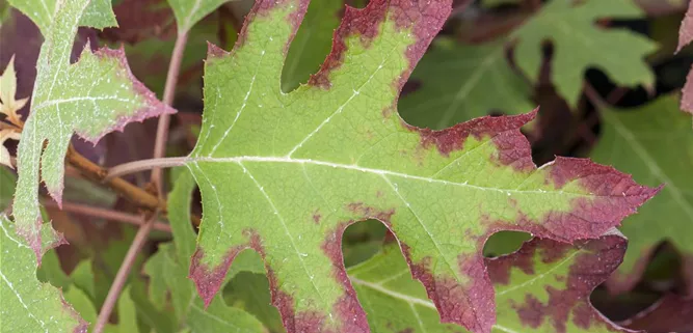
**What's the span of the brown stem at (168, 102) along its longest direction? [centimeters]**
roughly 6.2cm

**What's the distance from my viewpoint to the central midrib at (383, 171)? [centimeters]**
roughly 35.5cm

